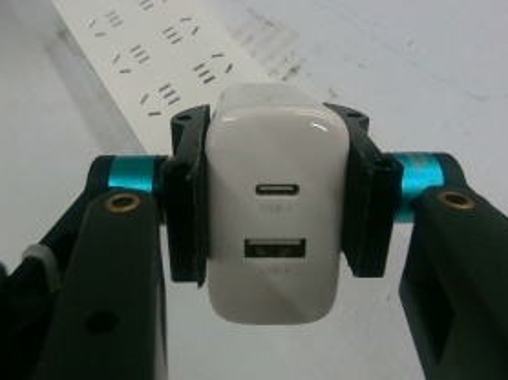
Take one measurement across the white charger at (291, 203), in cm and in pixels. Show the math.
True size ≈ 3.2 cm
Endpoints: (211, 203), (342, 203)
Size in pixels = 342 − 211 = 131 px
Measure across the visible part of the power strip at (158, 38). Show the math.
True size ≈ 8.6 cm
Endpoints: (101, 81), (202, 6)
Size in pixels = √((202 − 101)² + (81 − 6)²) = 126 px
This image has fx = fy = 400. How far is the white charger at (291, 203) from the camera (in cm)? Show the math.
Depth = focal length × true size / size in pixels = 400 × 3.2 / 131 = 9.8 cm
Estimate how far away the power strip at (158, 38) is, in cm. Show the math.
Depth = focal length × true size / size in pixels = 400 × 8.6 / 126 = 27.3 cm
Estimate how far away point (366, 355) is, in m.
0.189
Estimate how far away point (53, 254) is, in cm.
7.3
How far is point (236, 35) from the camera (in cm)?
29.6
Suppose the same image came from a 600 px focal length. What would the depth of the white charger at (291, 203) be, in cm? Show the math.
Depth = focal length × true size / size in pixels = 600 × 3.2 / 131 = 14.7 cm
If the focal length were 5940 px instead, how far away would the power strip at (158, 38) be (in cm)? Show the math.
Depth = focal length × true size / size in pixels = 5940 × 8.6 / 126 = 405.4 cm
